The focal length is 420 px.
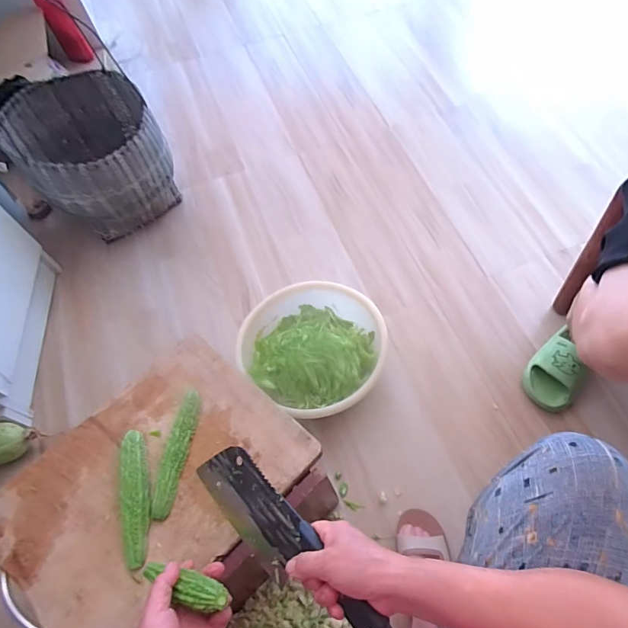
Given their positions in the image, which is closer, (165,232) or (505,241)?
(505,241)

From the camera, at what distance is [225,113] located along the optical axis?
141.1 cm

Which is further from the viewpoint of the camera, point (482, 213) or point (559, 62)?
point (559, 62)

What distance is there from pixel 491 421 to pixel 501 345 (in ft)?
0.591

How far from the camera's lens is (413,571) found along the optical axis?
334 millimetres

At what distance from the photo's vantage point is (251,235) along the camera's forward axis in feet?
3.724

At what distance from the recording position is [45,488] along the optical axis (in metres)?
0.607

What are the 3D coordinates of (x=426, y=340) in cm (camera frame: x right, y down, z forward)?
(25.0, 6.2, 90.6)

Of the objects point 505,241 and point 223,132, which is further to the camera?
point 223,132

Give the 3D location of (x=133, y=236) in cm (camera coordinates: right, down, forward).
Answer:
(-43.7, -17.6, 117.8)

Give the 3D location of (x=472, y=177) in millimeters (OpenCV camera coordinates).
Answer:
(425, -349, 1146)

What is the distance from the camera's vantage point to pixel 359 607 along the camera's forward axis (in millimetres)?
347

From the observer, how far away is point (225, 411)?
633 mm

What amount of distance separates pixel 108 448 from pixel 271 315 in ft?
1.322

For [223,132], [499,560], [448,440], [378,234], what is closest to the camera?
[499,560]

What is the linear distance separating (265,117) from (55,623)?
4.265 feet

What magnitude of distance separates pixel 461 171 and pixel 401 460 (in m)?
0.797

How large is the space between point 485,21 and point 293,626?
2085 millimetres

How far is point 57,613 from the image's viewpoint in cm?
50.1

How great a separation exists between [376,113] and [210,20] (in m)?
0.711

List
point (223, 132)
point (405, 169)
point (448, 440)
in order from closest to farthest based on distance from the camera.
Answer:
1. point (448, 440)
2. point (405, 169)
3. point (223, 132)

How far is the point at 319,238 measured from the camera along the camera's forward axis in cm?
109.8

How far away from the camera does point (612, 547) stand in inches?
12.46
